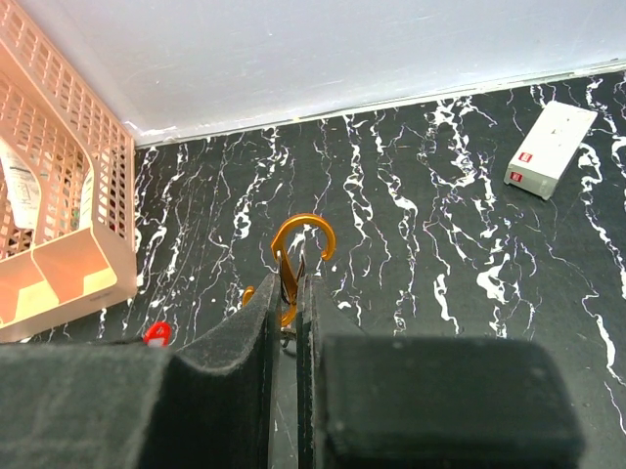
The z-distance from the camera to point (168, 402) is 37 millimeters.
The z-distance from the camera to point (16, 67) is 524 millimeters.
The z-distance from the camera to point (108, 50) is 543 millimeters.
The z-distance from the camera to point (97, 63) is 560 millimeters.
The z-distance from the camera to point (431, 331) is 399 millimeters.
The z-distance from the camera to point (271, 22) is 504 millimeters.
